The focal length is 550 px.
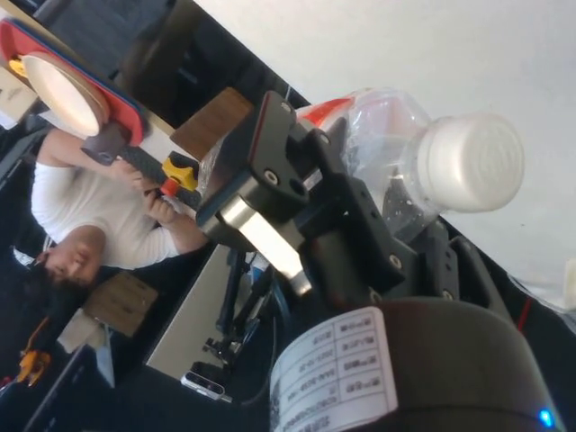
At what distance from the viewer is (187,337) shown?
1.449 metres

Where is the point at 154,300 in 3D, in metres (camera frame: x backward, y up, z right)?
(-3.720, -0.506, -0.918)

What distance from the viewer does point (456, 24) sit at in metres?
0.524

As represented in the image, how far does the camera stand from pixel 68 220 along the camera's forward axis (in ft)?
6.363

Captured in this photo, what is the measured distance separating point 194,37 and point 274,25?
1.599m

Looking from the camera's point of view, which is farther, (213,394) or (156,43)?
(156,43)

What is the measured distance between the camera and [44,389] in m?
4.229

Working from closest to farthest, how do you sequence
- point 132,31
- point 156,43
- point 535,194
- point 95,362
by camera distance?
point 535,194
point 156,43
point 132,31
point 95,362

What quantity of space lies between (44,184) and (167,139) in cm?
73.3

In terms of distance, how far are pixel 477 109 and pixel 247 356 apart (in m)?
0.756

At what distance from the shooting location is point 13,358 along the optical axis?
3368mm

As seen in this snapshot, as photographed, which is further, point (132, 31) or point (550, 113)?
point (132, 31)

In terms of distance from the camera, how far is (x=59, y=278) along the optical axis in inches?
73.76

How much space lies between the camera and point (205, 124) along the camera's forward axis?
110.8 cm

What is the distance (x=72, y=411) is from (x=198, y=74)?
2.912m

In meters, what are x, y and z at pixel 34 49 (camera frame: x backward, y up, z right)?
(-1.232, 0.392, -0.569)

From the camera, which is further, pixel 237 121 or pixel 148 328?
pixel 148 328

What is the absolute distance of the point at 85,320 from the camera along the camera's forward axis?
3.506 meters

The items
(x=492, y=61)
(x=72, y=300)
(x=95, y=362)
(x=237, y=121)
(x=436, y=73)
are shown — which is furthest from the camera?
(x=95, y=362)

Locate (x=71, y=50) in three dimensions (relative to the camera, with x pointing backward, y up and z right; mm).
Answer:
(-1228, 389, -485)

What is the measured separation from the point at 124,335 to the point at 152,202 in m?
2.151

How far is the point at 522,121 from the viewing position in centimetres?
59.2

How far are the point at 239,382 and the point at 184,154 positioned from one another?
58.2cm
